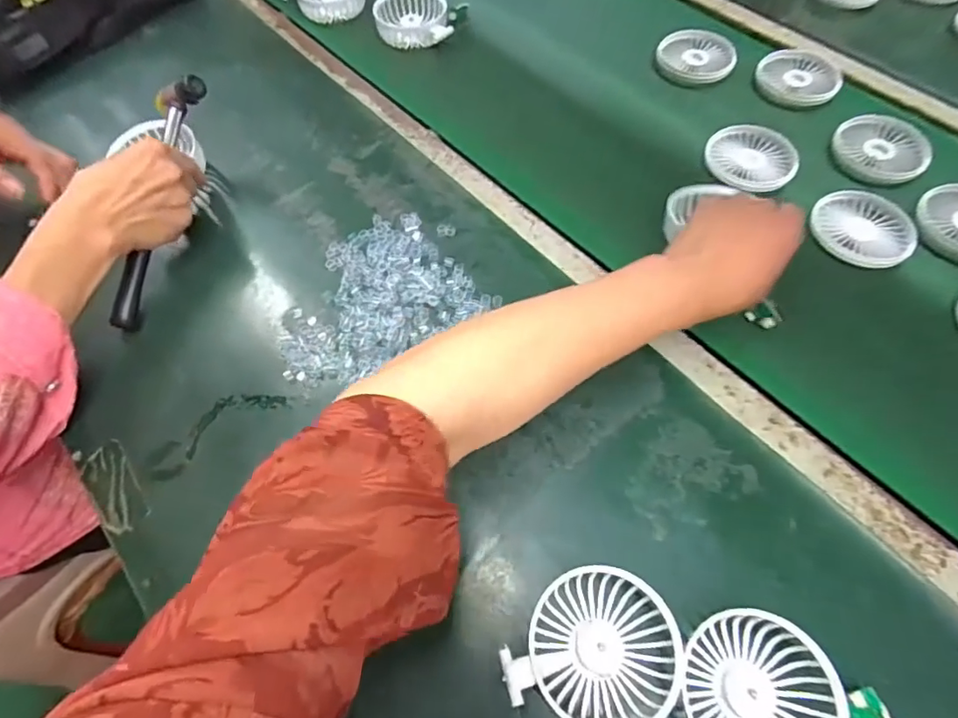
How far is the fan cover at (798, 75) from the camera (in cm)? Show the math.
Opposite edges: (753, 79), (843, 78)
Real size ≈ 10.2 cm
Apparent size = √((843 − 753)² + (79 − 78)²) = 90 px
Focal length ≈ 520 px
Depth = focal length × real size / apparent size = 520 × 10.2 / 90 = 58.9 cm
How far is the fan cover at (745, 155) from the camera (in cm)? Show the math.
Opposite edges: (703, 159), (799, 159)
Real size ≈ 9.9 cm
Apparent size = 799 − 703 = 96 px
Depth = focal length × real size / apparent size = 520 × 9.9 / 96 = 53.6 cm
